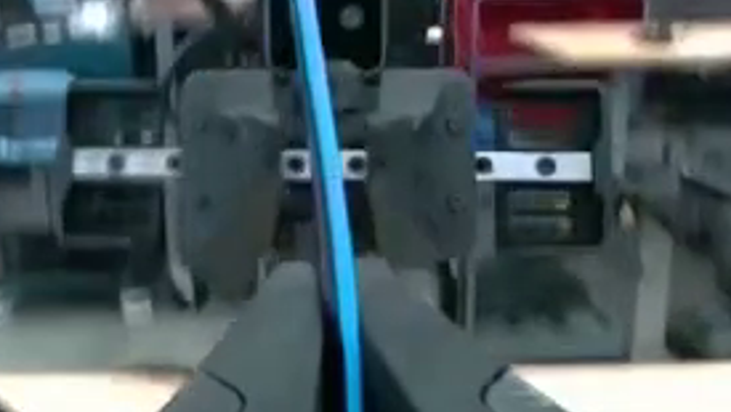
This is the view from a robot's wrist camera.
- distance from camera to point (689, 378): 0.69 m
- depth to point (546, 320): 2.33 m
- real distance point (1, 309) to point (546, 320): 1.65 m
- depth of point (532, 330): 2.32 m
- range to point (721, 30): 3.20 m
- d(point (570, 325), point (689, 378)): 1.67 m
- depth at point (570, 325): 2.33 m
